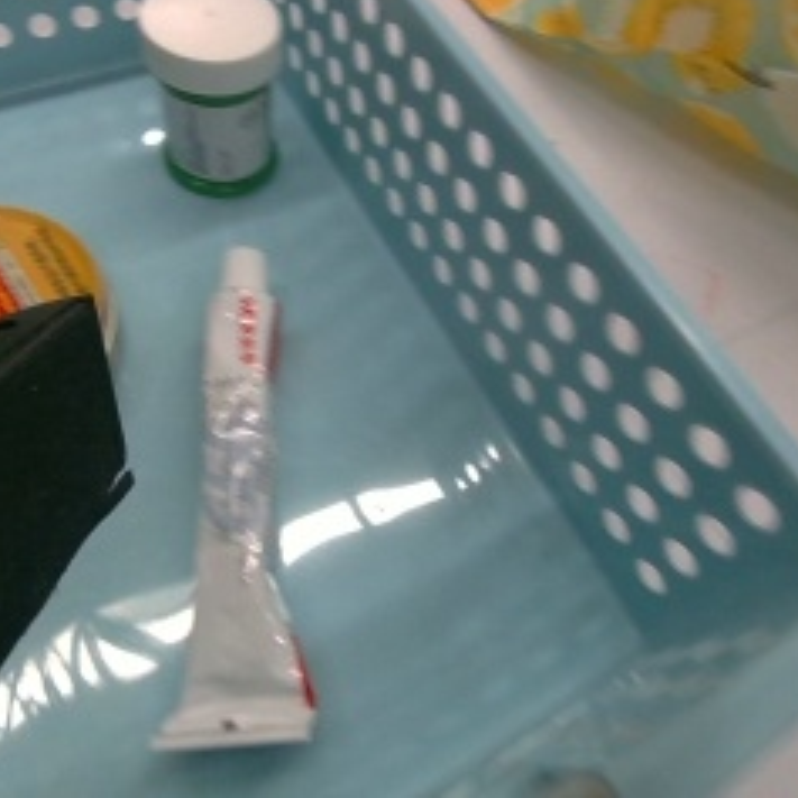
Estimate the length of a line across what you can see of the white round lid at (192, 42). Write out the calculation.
True span ≈ 3.6 cm
Edge pixels: (146, 42), (277, 42)
Span in the image = 277 - 146 = 131 px
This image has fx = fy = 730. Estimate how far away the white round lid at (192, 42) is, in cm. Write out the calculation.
Depth = focal length × true span / span in the image = 730 × 3.6 / 131 = 20.1 cm
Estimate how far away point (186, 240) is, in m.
0.237
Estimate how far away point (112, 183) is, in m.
0.245
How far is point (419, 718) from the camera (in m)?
0.178
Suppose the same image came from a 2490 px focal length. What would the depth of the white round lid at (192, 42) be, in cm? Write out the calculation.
Depth = focal length × true span / span in the image = 2490 × 3.6 / 131 = 68.4 cm
